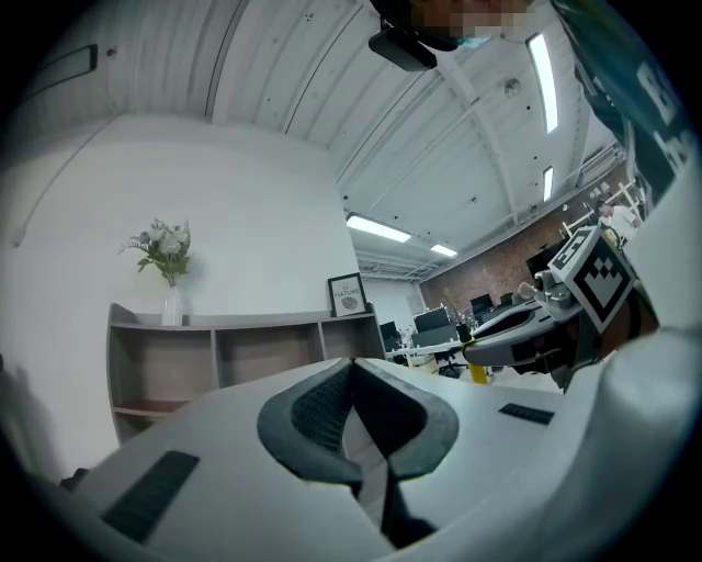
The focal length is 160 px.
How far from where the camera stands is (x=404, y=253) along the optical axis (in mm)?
4123

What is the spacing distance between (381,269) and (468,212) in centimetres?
270.6

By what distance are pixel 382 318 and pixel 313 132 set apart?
4500 mm

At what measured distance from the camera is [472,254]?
4459 mm

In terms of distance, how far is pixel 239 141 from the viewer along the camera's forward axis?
84.4 cm

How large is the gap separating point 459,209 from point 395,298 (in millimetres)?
3277

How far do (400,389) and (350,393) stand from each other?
48 millimetres

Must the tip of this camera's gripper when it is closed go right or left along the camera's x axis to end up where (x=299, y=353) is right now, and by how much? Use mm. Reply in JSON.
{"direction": "left", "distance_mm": 201}

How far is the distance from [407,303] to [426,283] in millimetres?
1029

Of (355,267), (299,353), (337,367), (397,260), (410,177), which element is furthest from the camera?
(397,260)

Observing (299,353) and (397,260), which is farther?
(397,260)

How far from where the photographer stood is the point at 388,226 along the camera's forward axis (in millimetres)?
2258

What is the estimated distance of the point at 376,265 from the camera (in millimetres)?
4491

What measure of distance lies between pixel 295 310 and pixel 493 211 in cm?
467.4

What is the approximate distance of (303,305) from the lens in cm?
68.9

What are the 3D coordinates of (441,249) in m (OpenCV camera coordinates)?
(2.177, -0.694, 3.577)

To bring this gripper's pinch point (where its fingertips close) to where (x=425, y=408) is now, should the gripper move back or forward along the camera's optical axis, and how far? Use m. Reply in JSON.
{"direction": "back", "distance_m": 0.060}

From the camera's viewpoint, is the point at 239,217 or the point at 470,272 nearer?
the point at 239,217

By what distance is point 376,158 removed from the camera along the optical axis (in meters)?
1.681

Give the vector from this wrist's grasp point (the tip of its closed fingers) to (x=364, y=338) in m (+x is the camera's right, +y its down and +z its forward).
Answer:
(0.065, 0.227, 0.640)

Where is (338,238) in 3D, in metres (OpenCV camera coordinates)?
(-0.065, -0.243, 0.975)

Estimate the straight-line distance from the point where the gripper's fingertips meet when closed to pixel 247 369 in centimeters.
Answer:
57.6

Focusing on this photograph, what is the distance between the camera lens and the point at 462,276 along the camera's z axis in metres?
4.758

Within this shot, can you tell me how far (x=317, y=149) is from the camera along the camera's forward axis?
4.408 feet

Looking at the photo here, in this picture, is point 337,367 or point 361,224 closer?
point 337,367

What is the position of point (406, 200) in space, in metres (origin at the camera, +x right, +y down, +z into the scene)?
(0.921, -1.270, 2.438)

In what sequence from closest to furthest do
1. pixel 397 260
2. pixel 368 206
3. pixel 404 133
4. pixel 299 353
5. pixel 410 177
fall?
pixel 299 353, pixel 404 133, pixel 410 177, pixel 368 206, pixel 397 260
